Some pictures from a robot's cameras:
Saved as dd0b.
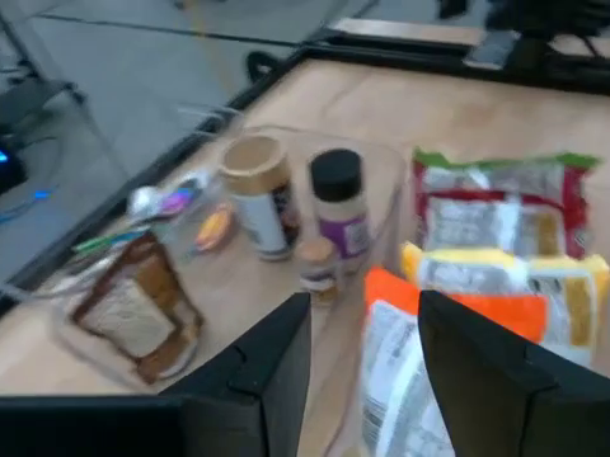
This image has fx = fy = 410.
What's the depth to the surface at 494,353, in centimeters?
It's about 6.8 cm away.

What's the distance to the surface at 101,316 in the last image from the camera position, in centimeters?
Its depth is about 27.3 cm.

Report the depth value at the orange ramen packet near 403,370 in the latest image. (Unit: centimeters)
It's about 22.3 cm away.

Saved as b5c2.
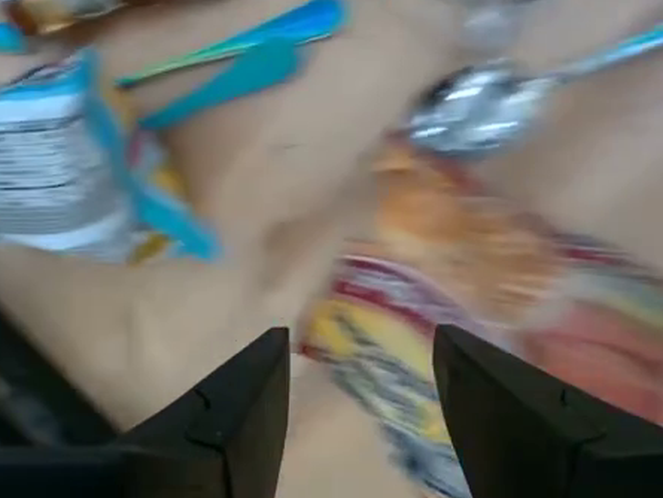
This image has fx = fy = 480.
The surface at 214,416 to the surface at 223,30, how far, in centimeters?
I get 21.5 cm.

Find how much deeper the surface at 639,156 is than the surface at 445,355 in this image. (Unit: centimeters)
Roughly 10.0 cm.

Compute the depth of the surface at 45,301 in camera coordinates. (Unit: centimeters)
29.6 cm from the camera.

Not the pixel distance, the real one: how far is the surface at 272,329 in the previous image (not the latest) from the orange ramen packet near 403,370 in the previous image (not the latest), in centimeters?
Around 16.5 cm, point to point.

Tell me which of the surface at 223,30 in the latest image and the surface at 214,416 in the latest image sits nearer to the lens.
The surface at 214,416 in the latest image sits closer.

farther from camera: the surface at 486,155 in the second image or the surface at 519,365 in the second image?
The surface at 486,155 in the second image, I'd say.

